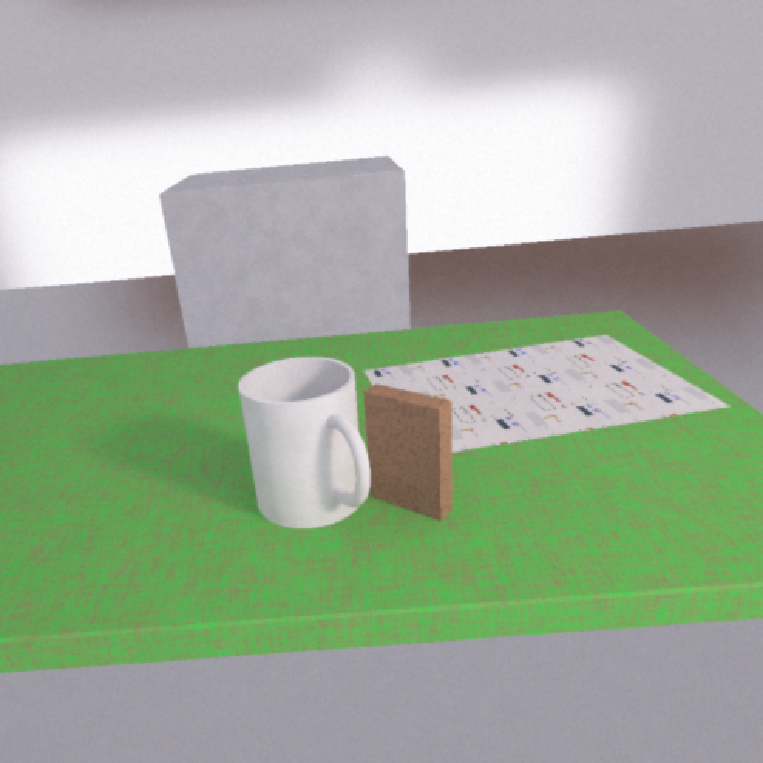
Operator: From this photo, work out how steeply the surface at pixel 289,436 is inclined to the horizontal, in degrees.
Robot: 90
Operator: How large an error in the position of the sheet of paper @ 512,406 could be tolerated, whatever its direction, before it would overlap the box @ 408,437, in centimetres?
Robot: 5
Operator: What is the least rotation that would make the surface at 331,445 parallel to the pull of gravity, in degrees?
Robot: 0
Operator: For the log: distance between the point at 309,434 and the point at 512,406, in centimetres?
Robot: 27
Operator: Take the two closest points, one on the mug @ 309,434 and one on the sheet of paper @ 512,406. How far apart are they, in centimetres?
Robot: 6
